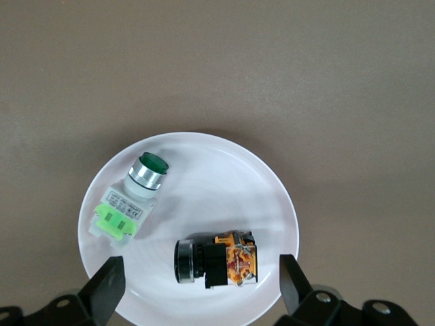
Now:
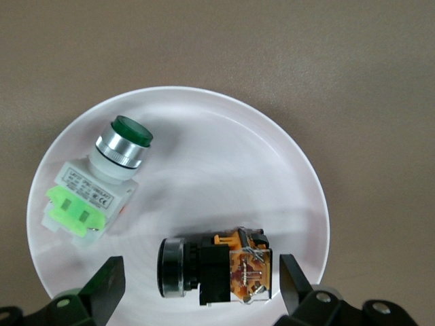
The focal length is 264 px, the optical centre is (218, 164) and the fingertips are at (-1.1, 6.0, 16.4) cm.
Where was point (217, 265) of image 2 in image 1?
[217, 258]
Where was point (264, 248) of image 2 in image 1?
[251, 244]
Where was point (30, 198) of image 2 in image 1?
[81, 212]
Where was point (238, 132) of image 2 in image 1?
[230, 161]
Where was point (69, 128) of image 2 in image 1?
[110, 161]
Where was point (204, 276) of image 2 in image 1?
[208, 266]
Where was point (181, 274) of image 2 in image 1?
[191, 265]
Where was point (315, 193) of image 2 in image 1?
[287, 204]
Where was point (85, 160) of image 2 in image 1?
[121, 184]
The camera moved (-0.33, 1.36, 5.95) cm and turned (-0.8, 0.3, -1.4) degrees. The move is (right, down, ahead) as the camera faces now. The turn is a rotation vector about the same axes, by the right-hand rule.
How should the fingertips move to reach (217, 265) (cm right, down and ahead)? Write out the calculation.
Same point in image 1: (217, 258)
Lens distortion: small
Corrected for the turn = (217, 258) rotated by (0.8, -0.3, 1.4) degrees = (213, 254)
Parallax in y = 254 - 265 = -11 px
Pixels from centre = 254 - 164 = 90 px
Depth = (focal length · move down - pixels from centre · move ahead) / parallax = (264 · 1.36 - 90 · 5.95) / (-11) = (359.04 - 535.5) / (-11) = -176.46 / (-11) = 16.0 cm
Right of the camera = (x - centre x) · depth / focal length = (217 - 218) · 16.0 / 264 = -0.1 cm
Down from the camera = (y - centre y) · depth / focal length = (265 - 164) · 16.0 / 264 = 6.1 cm
Offset = (right, down, depth) - fingertips = (-0.1, 6.1, 16.0) - (-1.1, 6.0, 16.4) = (1.0, 0.1, -0.4) cm
Would closing now pinch that exact spot? yes
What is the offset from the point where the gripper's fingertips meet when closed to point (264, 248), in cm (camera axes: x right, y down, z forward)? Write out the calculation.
Same point in image 1: (251, 244)
Lens distortion: small
Corrected for the turn = (251, 244) rotated by (0.8, -0.3, 1.4) degrees = (248, 241)
Parallax in x = 248 - 264 = -16 px
Pixels from centre = 248 - 218 = 30 px
Depth = (focal length · move right - pixels from centre · move ahead) / parallax = (264 · (-0.33) - 30 · 5.95) / (-16) = (-87.12 - 178.5) / (-16) = -265.62 / (-16) = 16.6 cm
Right of the camera = (x - centre x) · depth / focal length = (264 - 218) · 16.6 / 264 = 2.9 cm
Down from the camera = (y - centre y) · depth / focal length = (248 - 164) · 16.6 / 264 = 5.3 cm
Offset = (right, down, depth) - fingertips = (2.9, 5.3, 16.6) - (-1.1, 6.0, 16.4) = (4.0, -0.7, 0.2) cm
Would closing now pinch that exact spot? maybe
